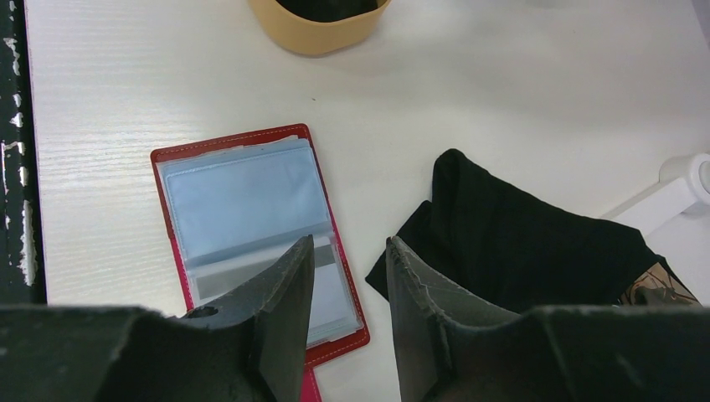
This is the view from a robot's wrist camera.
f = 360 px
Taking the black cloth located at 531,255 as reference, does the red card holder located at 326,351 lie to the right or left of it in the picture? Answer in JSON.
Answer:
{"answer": "left"}
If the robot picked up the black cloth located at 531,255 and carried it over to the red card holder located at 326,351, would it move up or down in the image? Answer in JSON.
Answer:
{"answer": "down"}
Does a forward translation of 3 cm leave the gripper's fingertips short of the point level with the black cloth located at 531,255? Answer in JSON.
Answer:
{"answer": true}
